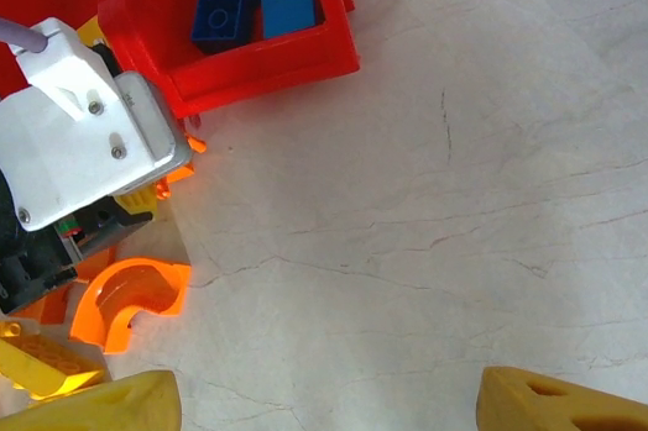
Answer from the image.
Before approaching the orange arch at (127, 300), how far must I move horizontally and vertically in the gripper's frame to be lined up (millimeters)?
Left by 122 millimeters; down by 110 millimeters.
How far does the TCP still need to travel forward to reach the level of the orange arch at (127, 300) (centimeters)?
17.8 centimeters.
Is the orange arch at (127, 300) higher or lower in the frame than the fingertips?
Higher.
